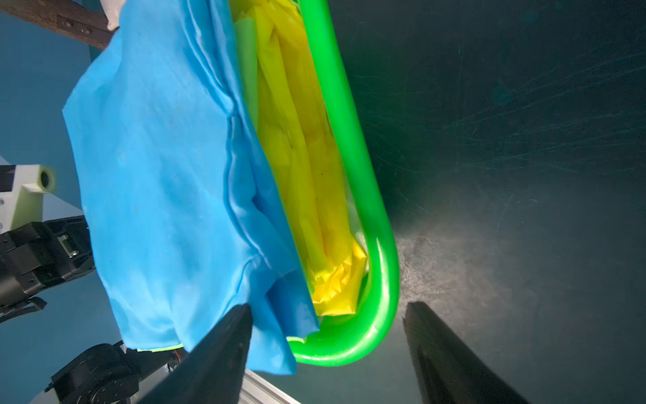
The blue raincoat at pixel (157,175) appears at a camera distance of 12.9 centimetres.
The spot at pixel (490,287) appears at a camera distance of 17.5 centimetres.
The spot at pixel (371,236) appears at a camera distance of 11.0 centimetres.
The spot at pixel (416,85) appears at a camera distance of 18.6 centimetres.
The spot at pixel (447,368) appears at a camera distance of 6.8 centimetres.
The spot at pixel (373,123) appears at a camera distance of 20.7 centimetres.
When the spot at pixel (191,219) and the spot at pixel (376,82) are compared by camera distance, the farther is the spot at pixel (376,82).
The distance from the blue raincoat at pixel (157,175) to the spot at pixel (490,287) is 24.2 centimetres.
